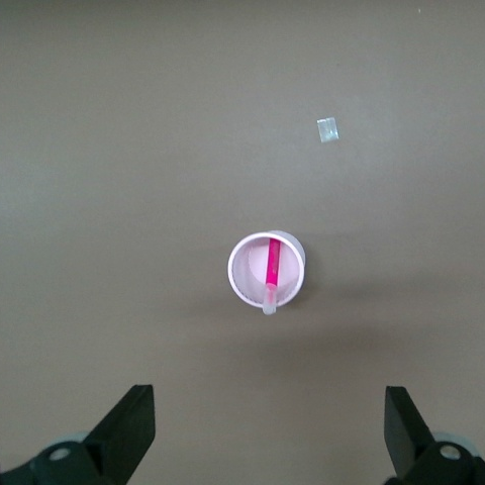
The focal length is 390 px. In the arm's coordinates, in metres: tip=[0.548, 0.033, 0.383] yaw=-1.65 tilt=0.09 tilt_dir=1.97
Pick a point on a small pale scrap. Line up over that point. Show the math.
Small pale scrap: pixel (328, 129)
Going straight down, the gripper lands at: (311, 254)
Error right in the picture ≈ 0.026 m
Error up in the picture ≈ 0.171 m
Picture right, in the arm's axes = (cos(yaw), sin(yaw)) = (cos(-1.65), sin(-1.65)) = (-0.079, -0.997)
Picture up, in the arm's axes = (-sin(yaw), cos(yaw)) = (0.997, -0.079)
Move = error right * picture right + error up * picture up = 0.026 * (-0.079, -0.997) + 0.171 * (0.997, -0.079) = (0.168, -0.039) m
Target = tip + move = (0.548, 0.033) + (0.168, -0.039) = (0.716, -0.006) m
Length of the move = sqrt(0.168^2 + (-0.039)^2) = 0.172 m
Lined up before the move (within 0.02 m)? 0.172 >= 0.02, so no
